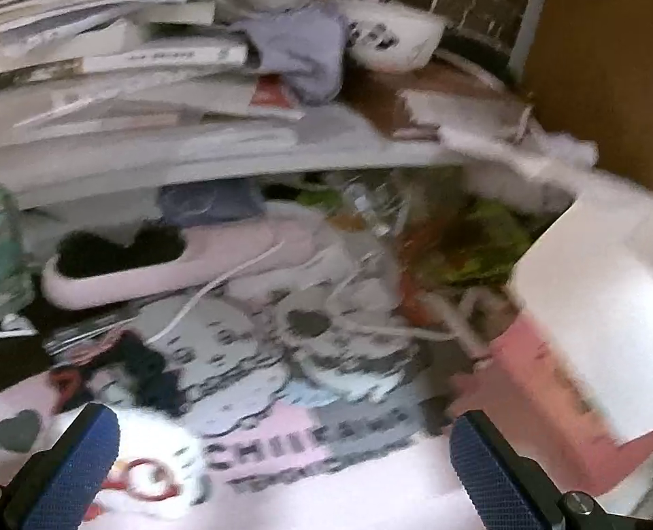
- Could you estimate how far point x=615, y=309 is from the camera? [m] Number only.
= 0.174
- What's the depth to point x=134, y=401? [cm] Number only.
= 19.3
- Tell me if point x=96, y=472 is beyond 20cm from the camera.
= no
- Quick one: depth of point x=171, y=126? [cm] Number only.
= 26.5
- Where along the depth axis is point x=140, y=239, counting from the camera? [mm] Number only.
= 238
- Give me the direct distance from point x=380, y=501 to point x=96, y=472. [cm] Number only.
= 14.9
